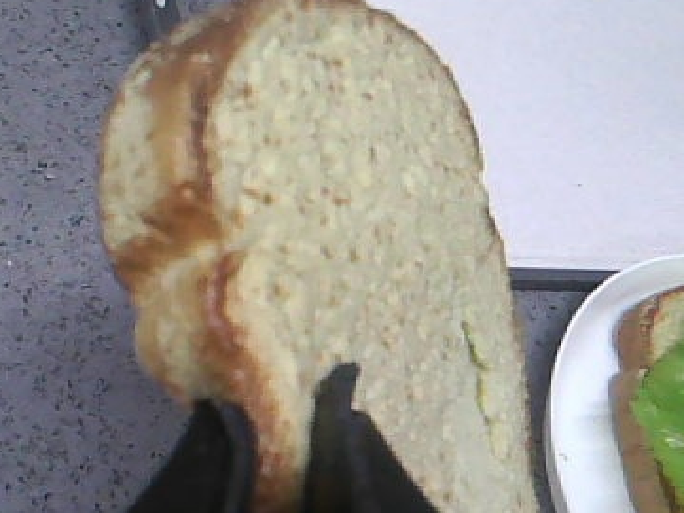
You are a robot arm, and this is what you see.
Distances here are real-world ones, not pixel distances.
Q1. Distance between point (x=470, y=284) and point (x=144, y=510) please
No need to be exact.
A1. 0.09 metres

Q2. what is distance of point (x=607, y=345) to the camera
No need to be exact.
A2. 0.36 metres

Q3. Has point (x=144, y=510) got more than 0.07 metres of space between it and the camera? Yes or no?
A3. yes

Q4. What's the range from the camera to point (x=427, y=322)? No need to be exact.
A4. 0.15 metres

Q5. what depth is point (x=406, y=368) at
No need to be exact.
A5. 0.15 metres

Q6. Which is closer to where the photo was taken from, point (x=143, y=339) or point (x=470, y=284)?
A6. point (x=143, y=339)

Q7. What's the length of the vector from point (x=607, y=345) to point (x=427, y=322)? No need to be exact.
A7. 0.22 metres

